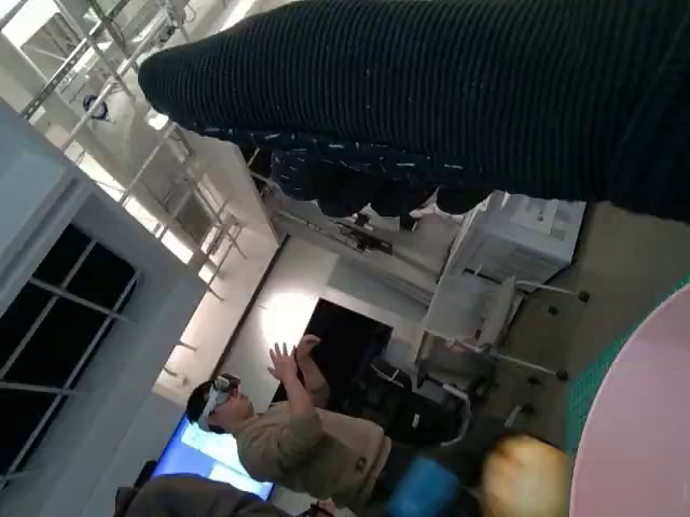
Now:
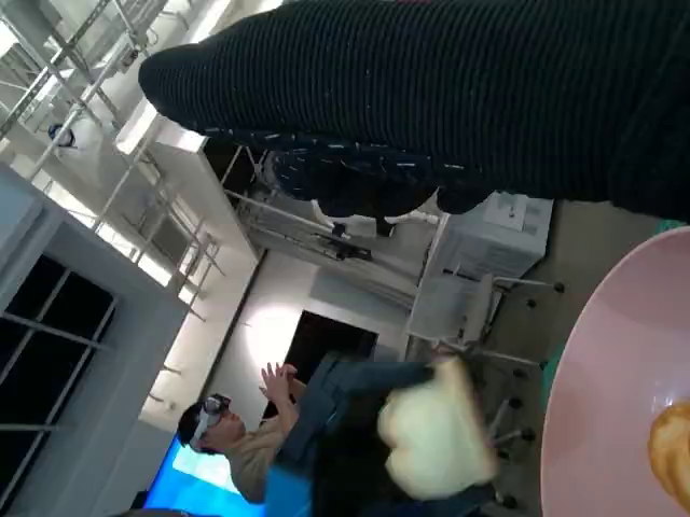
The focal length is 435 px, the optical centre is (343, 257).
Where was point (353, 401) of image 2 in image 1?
moved
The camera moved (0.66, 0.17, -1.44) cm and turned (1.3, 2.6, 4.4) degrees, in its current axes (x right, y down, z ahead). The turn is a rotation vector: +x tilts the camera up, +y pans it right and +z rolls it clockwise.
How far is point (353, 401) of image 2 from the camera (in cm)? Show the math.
In image 1: it moved, so can't triangulate
Depth by eye ≈ 17.7 cm
